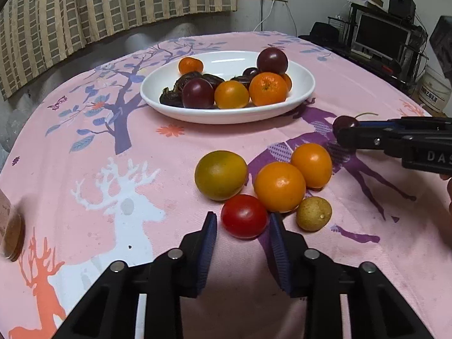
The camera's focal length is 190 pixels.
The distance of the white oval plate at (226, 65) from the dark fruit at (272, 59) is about 167 mm.
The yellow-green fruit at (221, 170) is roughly 37 mm across.
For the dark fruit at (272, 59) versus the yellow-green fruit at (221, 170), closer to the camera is the yellow-green fruit.
